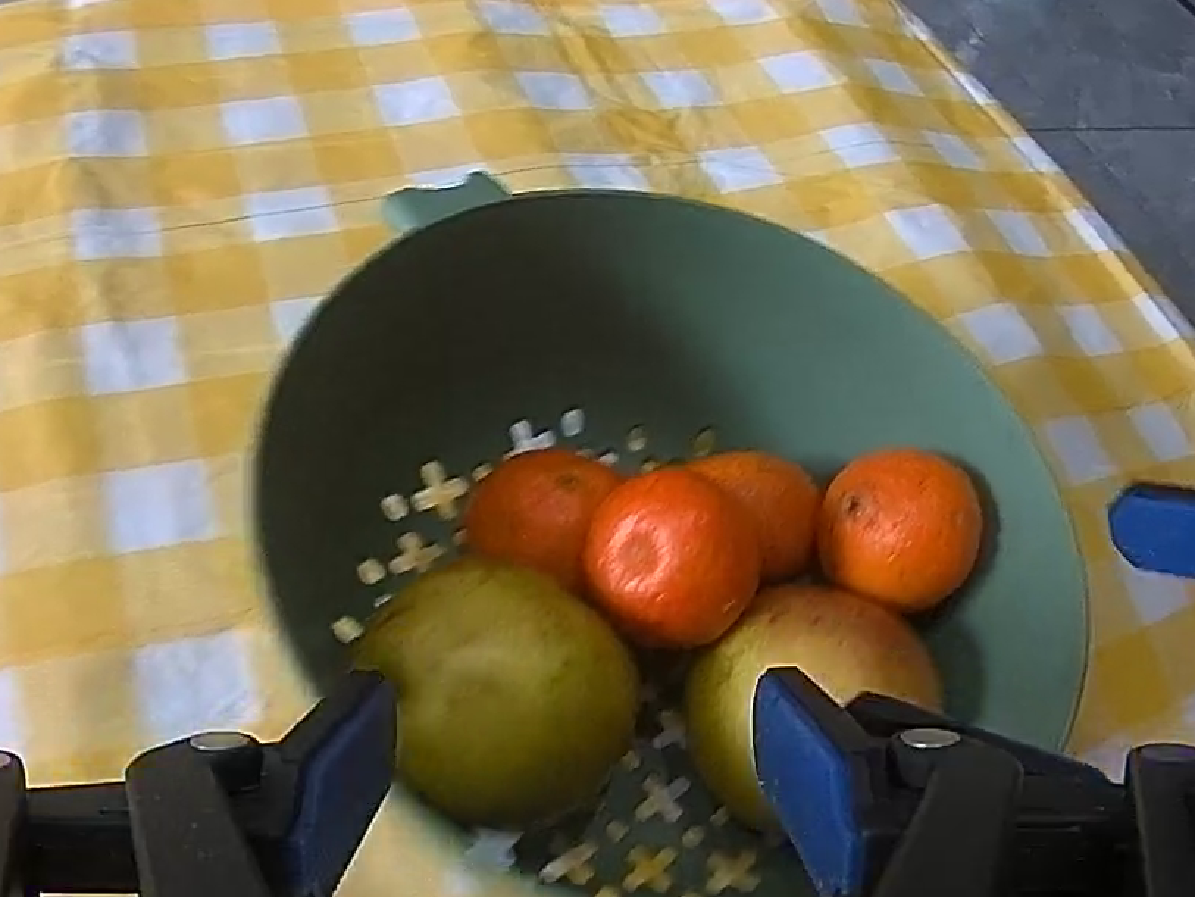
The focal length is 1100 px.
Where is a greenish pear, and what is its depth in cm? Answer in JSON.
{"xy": [503, 694], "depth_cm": 22.6}
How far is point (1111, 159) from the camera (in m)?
1.388
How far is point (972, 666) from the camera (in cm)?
27.7
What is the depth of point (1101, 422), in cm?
40.0
